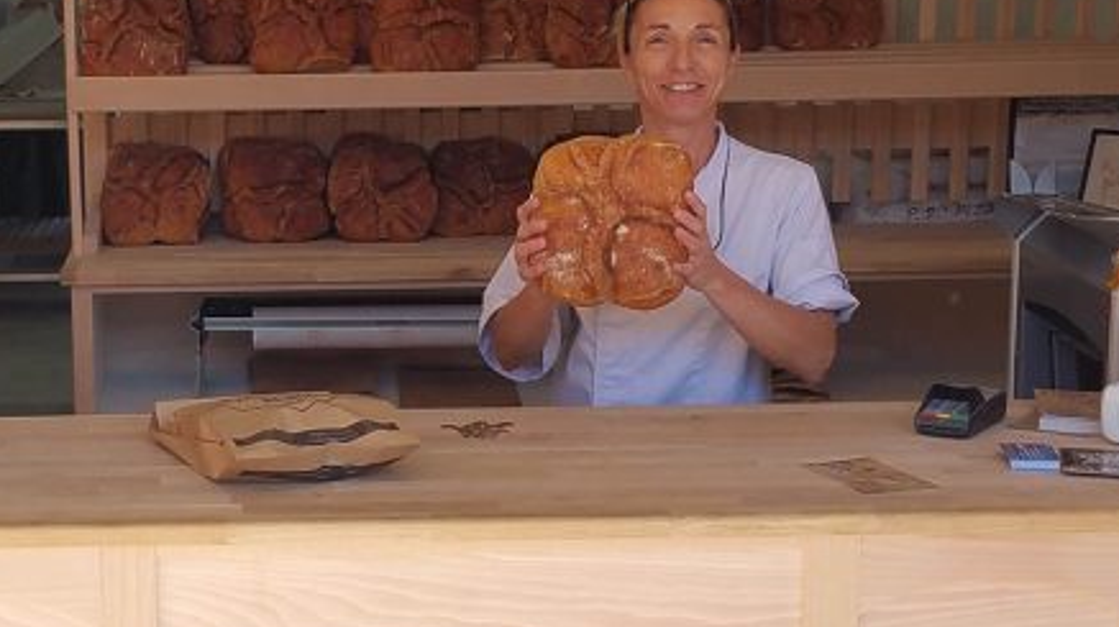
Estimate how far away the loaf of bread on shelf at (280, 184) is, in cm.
485.9
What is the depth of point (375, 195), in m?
4.871
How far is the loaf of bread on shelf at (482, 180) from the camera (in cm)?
496.5
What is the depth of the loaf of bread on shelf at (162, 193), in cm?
481.6
